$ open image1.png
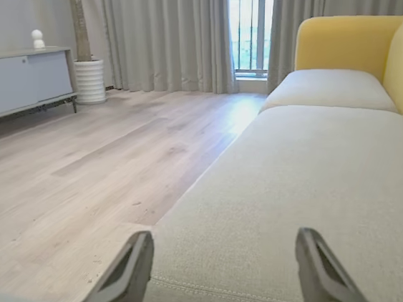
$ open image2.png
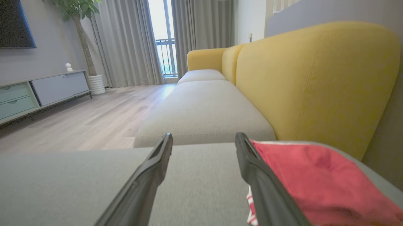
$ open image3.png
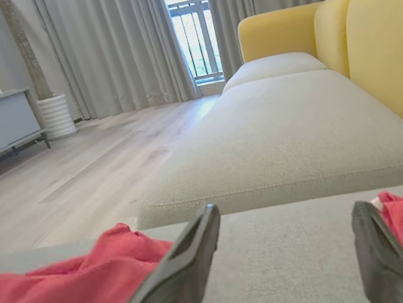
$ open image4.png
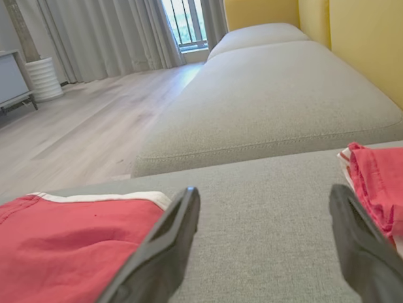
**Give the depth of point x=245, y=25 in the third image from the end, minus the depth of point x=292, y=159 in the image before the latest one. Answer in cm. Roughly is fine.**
169 centimeters.

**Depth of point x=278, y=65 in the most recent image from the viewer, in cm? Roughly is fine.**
99 centimeters.

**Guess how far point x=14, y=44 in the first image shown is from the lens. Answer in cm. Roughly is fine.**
287 centimeters.

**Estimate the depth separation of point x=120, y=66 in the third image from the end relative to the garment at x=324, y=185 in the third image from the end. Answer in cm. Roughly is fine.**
334 centimeters.

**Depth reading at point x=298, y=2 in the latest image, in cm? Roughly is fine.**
242 centimeters.

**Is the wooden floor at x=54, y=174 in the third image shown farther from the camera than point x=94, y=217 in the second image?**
Yes.

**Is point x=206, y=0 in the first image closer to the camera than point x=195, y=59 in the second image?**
No.

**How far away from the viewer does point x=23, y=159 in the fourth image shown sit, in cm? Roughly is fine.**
191 centimeters.

